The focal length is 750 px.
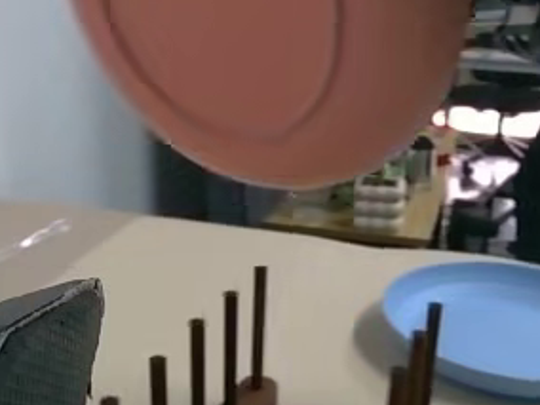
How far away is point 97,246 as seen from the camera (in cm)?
71.3

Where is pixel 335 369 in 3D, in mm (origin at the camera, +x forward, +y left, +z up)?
(497, -44, -112)

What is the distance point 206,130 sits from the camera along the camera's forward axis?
33.7cm

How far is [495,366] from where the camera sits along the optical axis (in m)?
0.491

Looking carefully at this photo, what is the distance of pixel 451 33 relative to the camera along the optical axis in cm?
27.8

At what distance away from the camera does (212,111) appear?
32.8 cm

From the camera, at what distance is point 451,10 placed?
27.3 cm

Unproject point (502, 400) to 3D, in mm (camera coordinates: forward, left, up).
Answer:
(471, -149, -127)

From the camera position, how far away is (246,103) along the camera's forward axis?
31.9 cm

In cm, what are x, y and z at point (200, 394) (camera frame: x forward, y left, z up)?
(37.0, 3.4, -9.6)

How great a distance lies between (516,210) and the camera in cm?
108.1

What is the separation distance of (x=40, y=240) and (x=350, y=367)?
1.170 ft

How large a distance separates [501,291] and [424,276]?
0.215ft

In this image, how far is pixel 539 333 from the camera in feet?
1.812
